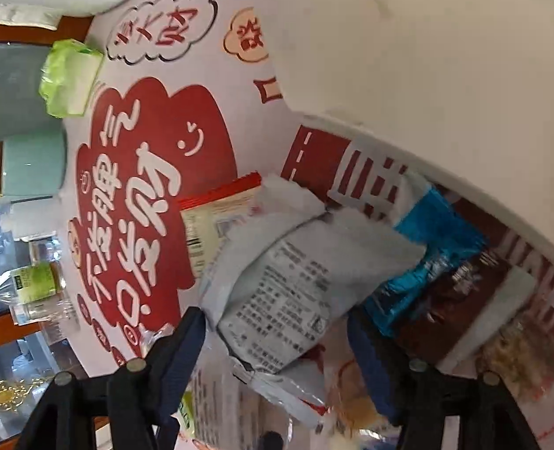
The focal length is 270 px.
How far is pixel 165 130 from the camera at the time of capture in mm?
200

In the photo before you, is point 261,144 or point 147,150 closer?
point 261,144

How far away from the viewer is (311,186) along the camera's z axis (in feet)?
0.482

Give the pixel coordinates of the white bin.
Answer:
(430, 70)

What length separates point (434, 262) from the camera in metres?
0.098

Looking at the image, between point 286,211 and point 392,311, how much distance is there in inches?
2.72

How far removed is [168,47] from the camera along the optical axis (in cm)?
19.1

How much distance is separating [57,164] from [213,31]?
13.66 inches

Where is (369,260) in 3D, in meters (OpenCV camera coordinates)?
(0.038, 0.015, 0.106)

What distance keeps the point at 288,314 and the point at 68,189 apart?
0.426m

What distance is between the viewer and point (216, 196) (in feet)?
0.541

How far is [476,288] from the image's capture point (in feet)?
0.304

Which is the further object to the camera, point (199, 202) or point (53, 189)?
point (53, 189)

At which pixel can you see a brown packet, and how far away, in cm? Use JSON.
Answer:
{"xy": [459, 302], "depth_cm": 9.7}

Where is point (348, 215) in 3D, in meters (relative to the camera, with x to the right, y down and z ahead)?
(0.032, -0.005, 0.117)

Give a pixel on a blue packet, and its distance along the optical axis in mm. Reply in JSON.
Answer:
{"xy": [425, 263], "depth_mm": 100}

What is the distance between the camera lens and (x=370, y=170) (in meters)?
0.130

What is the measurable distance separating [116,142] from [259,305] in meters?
0.245

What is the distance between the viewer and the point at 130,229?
24.3 centimetres
